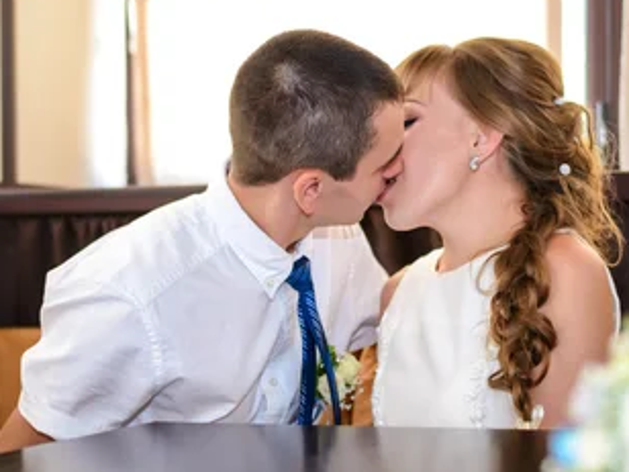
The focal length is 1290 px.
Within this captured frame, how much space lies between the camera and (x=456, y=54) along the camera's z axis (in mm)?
2498

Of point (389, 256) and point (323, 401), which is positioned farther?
point (389, 256)

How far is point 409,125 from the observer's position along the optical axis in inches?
98.5

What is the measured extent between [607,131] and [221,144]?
4.00 ft

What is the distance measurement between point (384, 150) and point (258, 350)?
437 mm

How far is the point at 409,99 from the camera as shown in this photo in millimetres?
2534

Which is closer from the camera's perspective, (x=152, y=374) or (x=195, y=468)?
(x=195, y=468)

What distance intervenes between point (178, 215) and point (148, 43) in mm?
1973

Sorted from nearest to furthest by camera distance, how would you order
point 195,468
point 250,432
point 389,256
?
point 195,468
point 250,432
point 389,256

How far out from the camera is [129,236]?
7.72 feet

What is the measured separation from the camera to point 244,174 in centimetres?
247

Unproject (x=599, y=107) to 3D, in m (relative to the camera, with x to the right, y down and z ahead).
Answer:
(0.81, -0.37, 3.70)

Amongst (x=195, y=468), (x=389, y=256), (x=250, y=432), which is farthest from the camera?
(x=389, y=256)

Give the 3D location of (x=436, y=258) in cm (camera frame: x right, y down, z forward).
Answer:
(25, 5, 269)

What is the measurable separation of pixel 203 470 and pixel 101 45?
3.29 meters

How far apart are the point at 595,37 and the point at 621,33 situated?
0.08m

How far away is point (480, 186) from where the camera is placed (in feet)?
8.15

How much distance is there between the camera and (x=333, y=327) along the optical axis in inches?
113

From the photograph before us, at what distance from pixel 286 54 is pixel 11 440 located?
33.2 inches

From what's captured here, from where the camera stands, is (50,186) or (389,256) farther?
(50,186)

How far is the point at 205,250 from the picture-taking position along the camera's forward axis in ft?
7.73

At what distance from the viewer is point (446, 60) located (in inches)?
99.0

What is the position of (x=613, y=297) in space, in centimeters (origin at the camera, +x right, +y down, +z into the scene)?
(54, 11, 233)
